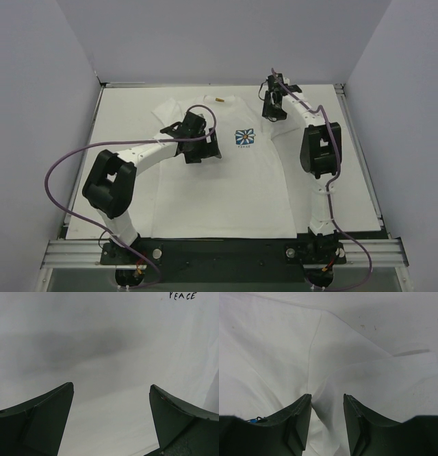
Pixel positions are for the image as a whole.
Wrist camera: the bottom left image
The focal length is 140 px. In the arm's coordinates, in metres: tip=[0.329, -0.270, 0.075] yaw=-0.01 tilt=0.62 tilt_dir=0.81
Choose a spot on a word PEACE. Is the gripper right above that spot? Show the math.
Word PEACE: pixel (182, 295)
Going straight down, the gripper lands at: (94, 367)
Error right in the image ~ 0.134 m
Error up in the image ~ 0.090 m
Image right, in the arm's axes = (cos(yaw), sin(yaw)) = (cos(-0.01), sin(-0.01)) = (1.000, -0.010)
Image up, in the arm's axes = (-sin(yaw), cos(yaw)) = (0.010, 1.000)
Move = error right * image right + error up * image up = 0.134 * (1.000, -0.010) + 0.090 * (0.010, 1.000) = (0.135, 0.089) m
New position = tip + move = (0.329, -0.270) + (0.135, 0.089) = (0.464, -0.181) m
Distance to move = sqrt(0.135**2 + 0.089**2) = 0.162 m
Lined up (within 0.02 m)? 0.162 >= 0.02, so no
